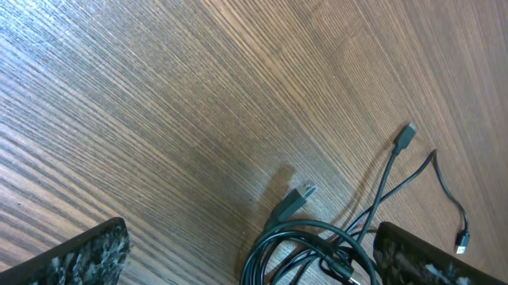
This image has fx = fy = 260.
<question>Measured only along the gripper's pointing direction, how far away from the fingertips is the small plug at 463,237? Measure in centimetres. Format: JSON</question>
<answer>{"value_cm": 18.8}</answer>
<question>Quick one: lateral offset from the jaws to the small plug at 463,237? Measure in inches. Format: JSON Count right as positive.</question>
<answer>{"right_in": 11.3}</answer>
